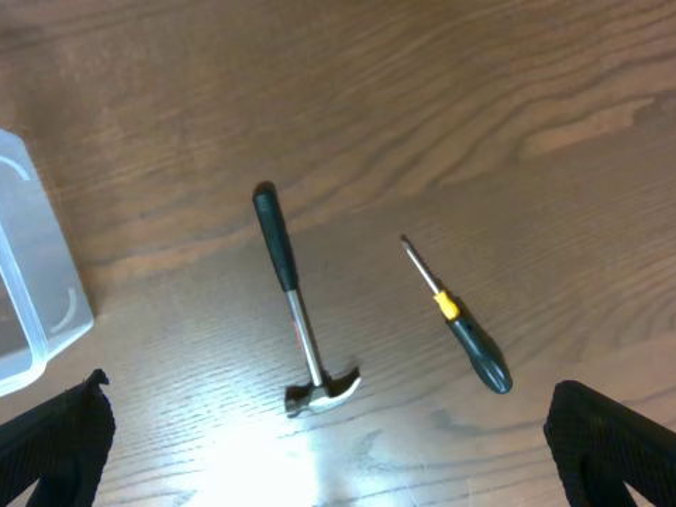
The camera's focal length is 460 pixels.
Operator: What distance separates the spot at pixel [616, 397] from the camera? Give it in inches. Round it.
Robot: around 16 inches
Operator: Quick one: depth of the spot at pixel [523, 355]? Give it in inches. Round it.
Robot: around 15 inches
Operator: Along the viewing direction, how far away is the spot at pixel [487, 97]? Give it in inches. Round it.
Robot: around 15 inches
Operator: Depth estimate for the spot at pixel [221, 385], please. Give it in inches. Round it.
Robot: around 15 inches
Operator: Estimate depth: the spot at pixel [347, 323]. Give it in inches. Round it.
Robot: around 15 inches
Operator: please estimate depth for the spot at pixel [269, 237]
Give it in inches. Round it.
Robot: around 14 inches
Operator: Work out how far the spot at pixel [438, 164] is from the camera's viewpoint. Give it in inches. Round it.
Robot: around 15 inches
